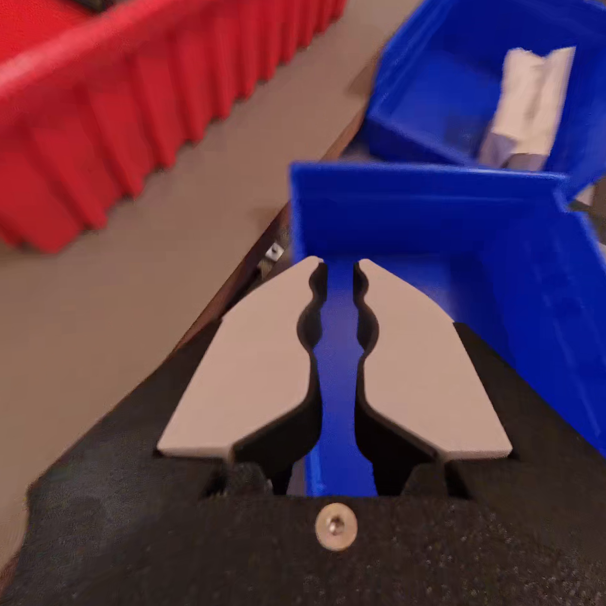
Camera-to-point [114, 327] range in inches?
Maybe 8.5 inches.
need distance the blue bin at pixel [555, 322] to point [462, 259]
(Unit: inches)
That's roughly 4.1 inches.
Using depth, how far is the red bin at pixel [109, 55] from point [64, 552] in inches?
Roughly 7.7 inches in a straight line.
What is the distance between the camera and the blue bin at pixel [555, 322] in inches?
Around 9.7 inches.
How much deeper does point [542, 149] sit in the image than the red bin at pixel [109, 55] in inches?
Just about 4.9 inches.
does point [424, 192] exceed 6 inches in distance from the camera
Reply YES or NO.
YES
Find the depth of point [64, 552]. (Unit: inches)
The camera is 2.2 inches from point [64, 552].
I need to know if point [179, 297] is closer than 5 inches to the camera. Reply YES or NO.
NO
